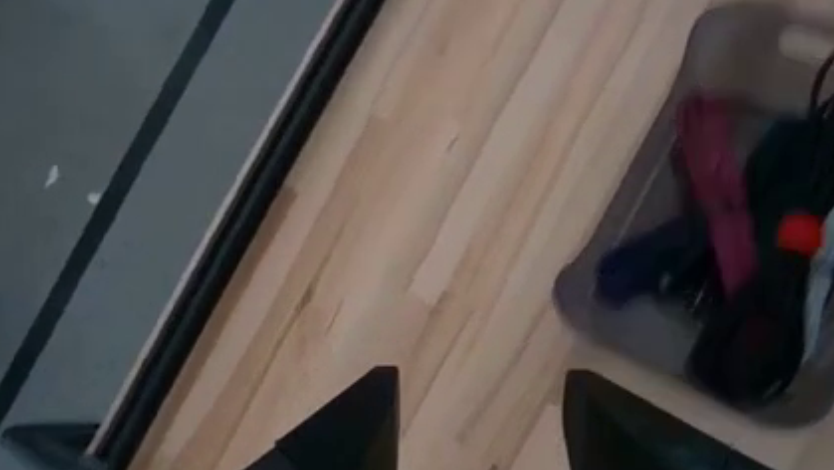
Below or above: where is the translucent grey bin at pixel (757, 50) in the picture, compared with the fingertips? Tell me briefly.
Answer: The translucent grey bin at pixel (757, 50) appears above the fingertips in the picture.
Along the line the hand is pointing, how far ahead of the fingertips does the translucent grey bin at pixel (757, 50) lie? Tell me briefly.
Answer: Estimated 28.3 cm.
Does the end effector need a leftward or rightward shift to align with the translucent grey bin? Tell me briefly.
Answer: From what I can see, right.
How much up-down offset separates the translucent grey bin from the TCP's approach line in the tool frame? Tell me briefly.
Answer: Move 6.1 cm up.
